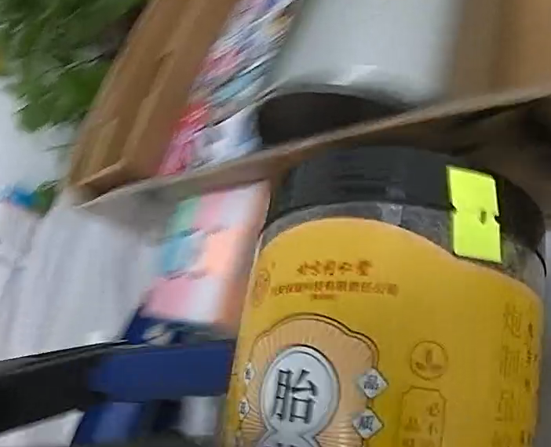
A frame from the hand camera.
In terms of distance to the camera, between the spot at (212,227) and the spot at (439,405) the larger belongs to the spot at (212,227).
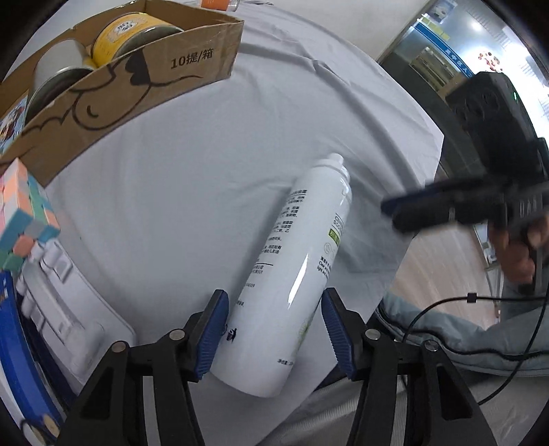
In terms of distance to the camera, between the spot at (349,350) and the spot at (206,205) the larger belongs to the spot at (206,205).
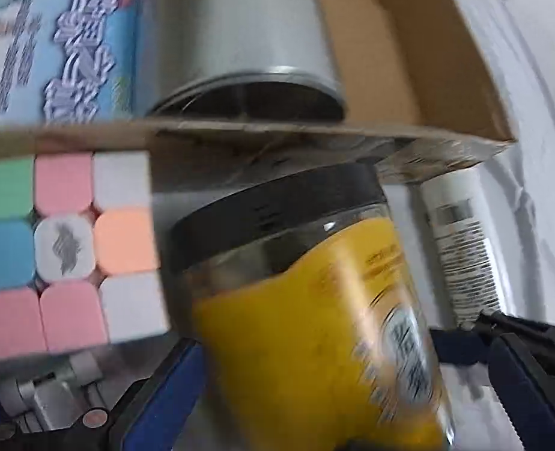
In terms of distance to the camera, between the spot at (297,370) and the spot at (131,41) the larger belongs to the spot at (131,41).
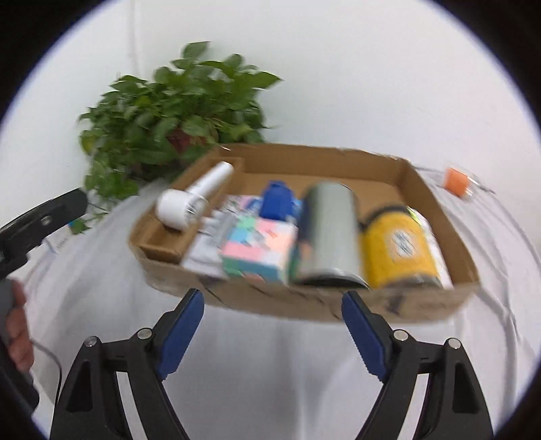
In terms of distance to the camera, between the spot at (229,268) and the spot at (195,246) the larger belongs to the spot at (195,246).
